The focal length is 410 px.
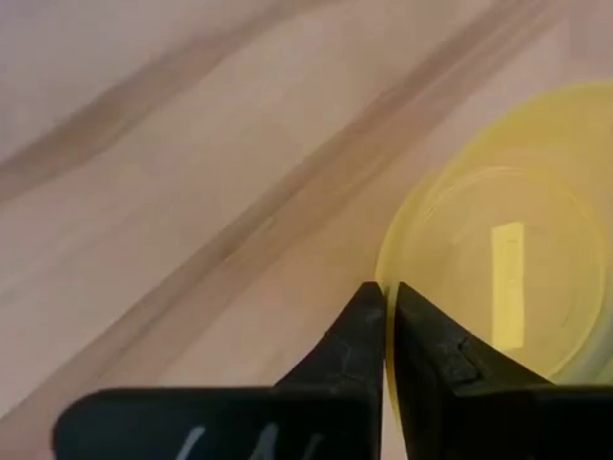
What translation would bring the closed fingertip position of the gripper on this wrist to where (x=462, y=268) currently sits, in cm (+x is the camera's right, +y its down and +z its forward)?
(3.2, -0.7, 2.7)

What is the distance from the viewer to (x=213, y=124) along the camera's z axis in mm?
123

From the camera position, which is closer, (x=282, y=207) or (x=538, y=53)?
(x=282, y=207)

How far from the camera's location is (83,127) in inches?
4.30

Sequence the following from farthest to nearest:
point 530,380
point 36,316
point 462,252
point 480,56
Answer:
point 480,56
point 462,252
point 36,316
point 530,380

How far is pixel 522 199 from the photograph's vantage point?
0.132 m

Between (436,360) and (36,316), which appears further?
(36,316)

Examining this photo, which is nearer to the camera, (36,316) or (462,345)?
(462,345)

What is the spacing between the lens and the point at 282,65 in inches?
5.10

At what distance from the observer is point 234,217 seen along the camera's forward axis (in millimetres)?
131

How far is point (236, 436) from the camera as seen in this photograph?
36mm

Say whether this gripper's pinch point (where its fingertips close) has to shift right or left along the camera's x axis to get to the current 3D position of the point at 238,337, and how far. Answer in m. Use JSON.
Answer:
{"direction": "left", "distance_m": 0.043}

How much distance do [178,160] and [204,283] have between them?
0.038m

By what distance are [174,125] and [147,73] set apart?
0.014m

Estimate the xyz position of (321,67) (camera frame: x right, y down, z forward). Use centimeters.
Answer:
(0.5, -5.3, 13.5)

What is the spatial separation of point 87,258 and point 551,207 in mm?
142

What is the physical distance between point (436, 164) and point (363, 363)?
0.400 feet

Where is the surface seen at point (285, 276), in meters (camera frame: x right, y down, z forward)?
(-0.007, 0.016, 0.143)

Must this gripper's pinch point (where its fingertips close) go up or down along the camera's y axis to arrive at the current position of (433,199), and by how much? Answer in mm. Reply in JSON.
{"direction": "up", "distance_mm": 30}

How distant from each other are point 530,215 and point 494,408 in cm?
10.7

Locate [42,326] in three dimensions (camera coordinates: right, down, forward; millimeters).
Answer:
(-68, 25, 113)

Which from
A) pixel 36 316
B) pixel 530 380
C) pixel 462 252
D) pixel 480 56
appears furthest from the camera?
pixel 480 56

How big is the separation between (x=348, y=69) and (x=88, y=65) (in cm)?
7.6

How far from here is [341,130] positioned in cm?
14.3

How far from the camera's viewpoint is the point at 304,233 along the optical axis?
0.472 feet

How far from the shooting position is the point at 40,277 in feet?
0.364

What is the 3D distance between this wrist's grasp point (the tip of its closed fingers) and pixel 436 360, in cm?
4.4
